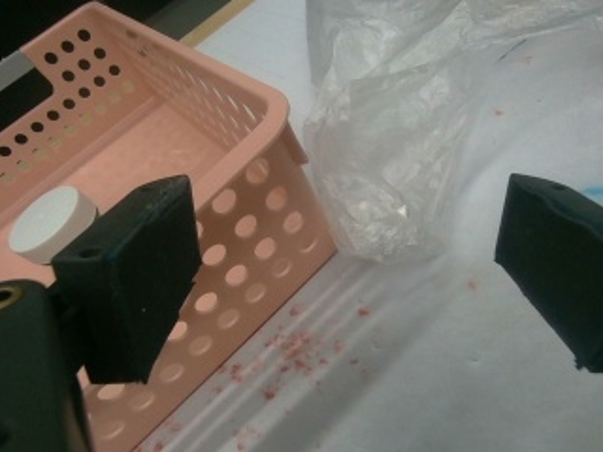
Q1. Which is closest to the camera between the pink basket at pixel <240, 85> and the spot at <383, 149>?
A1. The pink basket at pixel <240, 85>

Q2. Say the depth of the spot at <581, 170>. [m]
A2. 0.166 meters

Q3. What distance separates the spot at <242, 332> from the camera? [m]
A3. 0.179 meters

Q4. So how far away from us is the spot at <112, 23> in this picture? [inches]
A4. 11.4 inches

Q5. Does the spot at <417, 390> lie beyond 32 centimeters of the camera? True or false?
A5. False

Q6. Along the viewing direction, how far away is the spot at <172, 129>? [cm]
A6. 32.4 centimeters

